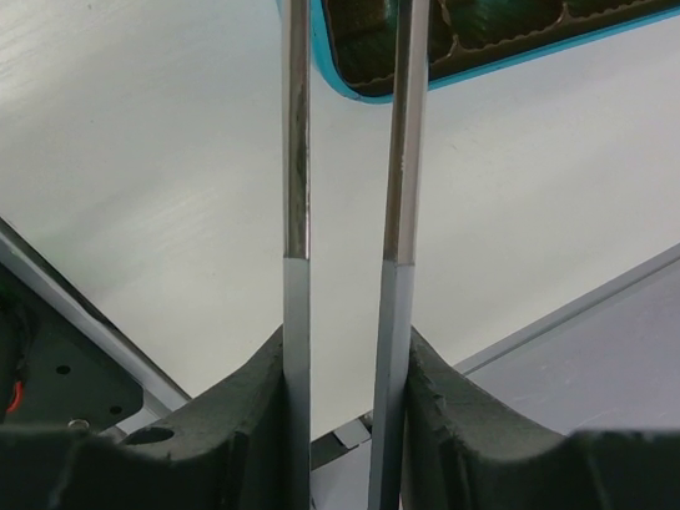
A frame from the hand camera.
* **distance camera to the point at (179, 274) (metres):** 0.27
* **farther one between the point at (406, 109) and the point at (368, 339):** point at (368, 339)
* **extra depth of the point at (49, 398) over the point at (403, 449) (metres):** 0.16
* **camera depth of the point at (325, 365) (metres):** 0.33
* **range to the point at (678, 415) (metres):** 0.38
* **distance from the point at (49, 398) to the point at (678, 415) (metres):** 0.41
